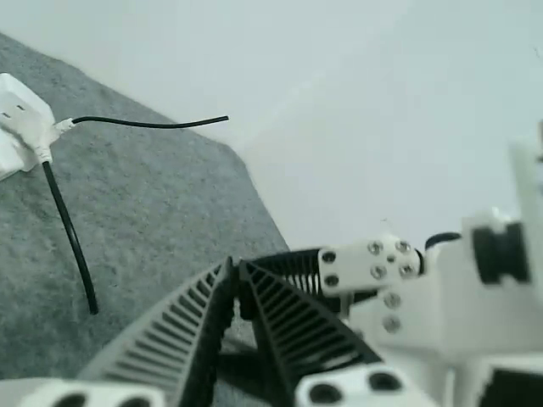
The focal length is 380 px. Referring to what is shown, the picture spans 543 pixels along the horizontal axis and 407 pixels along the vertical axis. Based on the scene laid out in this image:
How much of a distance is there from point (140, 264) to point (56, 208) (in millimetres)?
74

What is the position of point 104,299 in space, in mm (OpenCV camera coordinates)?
(-107, 67, 258)

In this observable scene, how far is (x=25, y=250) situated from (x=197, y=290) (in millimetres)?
172

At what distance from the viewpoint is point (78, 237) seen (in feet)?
0.843

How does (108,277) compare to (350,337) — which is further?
(108,277)

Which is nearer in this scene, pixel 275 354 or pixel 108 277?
pixel 275 354

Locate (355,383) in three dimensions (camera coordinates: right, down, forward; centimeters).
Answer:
(1.6, 3.3, 7.0)

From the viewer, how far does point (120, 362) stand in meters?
0.078

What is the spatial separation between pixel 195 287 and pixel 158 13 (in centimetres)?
43.8

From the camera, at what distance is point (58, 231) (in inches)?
9.83

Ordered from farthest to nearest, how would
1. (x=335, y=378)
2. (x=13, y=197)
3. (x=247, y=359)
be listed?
1. (x=13, y=197)
2. (x=247, y=359)
3. (x=335, y=378)

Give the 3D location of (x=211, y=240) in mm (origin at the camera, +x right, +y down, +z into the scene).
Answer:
(-55, 42, 395)

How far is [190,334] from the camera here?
0.290ft

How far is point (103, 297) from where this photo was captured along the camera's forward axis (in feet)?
0.847

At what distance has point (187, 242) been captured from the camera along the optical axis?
1.176 ft

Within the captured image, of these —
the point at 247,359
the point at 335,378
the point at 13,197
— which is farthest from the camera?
the point at 13,197

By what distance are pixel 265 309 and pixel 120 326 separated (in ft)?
0.657

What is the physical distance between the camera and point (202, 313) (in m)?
0.096

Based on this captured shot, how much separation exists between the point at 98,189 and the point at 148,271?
0.073 m

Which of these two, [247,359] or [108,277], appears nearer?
[247,359]

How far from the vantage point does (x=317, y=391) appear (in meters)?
0.071

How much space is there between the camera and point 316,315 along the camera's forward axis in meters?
0.092

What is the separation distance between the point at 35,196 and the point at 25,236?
0.094ft
